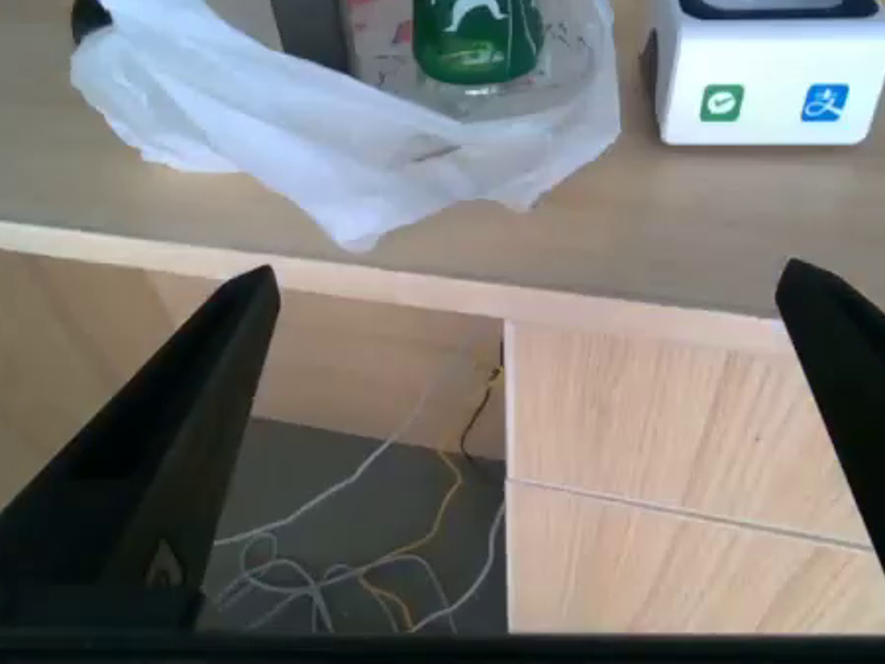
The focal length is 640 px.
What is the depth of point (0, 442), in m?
0.901
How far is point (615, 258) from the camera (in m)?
0.270
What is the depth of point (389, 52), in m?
0.410
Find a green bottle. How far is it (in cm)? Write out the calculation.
Location: (477, 14)
Endpoints: (415, 21), (540, 21)
Apparent size = 540 - 415 = 125 px
True size ≈ 6.5 cm
Distance from the camera = focal length × true size / apparent size = 640 × 6.5 / 125 = 33.3 cm
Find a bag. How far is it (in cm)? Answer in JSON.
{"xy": [224, 107], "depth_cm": 22.4}
